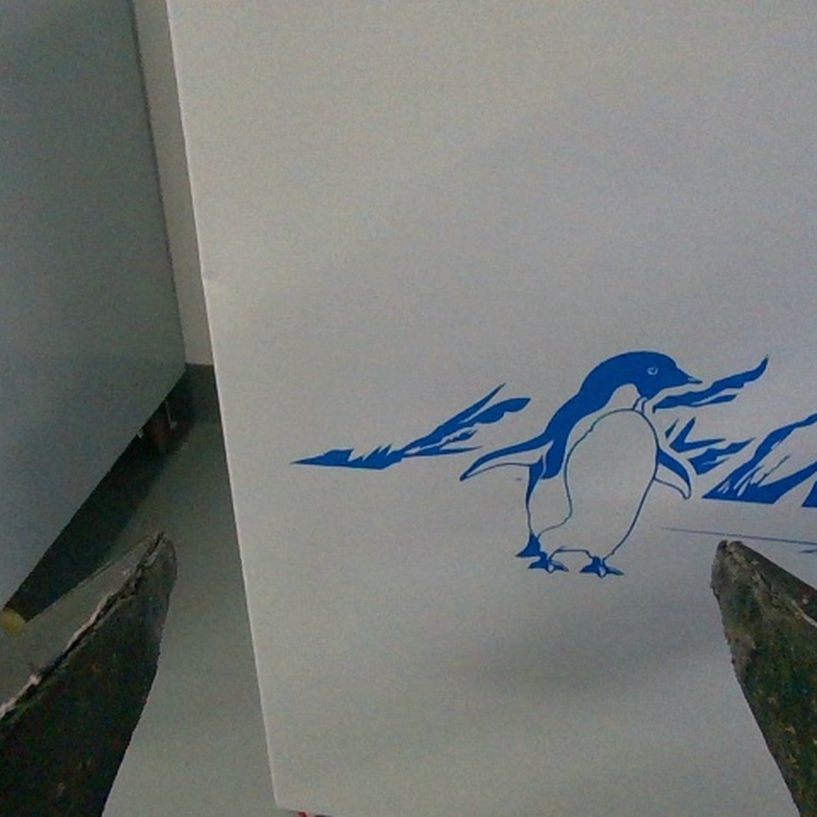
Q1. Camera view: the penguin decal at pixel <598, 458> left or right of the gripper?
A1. Right.

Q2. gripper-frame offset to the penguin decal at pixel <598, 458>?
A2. Right: 95 mm, then down: 110 mm, then forward: 194 mm.

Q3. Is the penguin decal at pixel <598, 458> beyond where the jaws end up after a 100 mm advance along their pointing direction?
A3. Yes.

